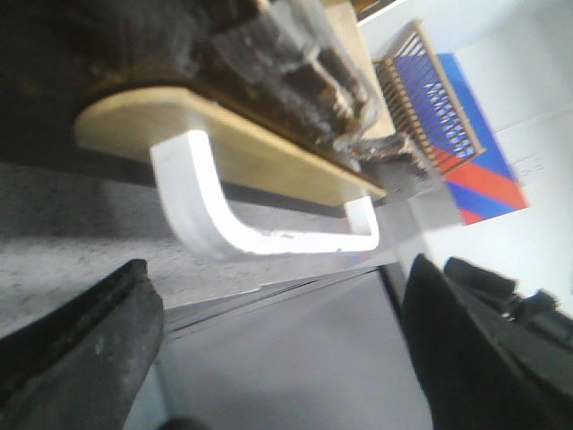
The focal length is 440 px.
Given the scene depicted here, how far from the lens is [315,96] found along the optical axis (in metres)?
0.11

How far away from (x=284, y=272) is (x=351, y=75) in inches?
14.44

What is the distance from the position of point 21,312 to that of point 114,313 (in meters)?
0.15

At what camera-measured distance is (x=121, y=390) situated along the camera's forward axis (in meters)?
0.09

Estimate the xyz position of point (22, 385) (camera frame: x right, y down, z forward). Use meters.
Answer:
(-0.037, 0.027, 0.062)

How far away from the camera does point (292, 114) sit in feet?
0.38

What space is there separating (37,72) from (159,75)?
0.02 meters

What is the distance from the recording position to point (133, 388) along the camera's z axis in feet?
0.32

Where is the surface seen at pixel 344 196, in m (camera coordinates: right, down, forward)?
(0.028, 0.001, 0.218)

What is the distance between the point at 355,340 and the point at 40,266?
56.2 centimetres

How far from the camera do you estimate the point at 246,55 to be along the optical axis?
8.5 cm

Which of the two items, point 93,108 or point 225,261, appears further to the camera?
point 225,261

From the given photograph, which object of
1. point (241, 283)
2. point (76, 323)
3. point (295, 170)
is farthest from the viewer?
point (241, 283)

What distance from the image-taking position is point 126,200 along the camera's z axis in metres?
0.30

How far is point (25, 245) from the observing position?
0.22m

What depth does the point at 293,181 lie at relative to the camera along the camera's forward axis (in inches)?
6.48

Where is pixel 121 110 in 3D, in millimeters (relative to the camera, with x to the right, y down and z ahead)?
(-33, -17, 87)

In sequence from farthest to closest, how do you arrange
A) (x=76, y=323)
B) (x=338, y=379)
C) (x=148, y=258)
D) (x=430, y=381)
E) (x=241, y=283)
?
(x=338, y=379)
(x=241, y=283)
(x=148, y=258)
(x=430, y=381)
(x=76, y=323)

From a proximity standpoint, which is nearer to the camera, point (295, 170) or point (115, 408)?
point (115, 408)

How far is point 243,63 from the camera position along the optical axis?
0.09 m

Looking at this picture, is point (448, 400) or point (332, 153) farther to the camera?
point (332, 153)

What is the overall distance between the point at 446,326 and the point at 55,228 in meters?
0.22
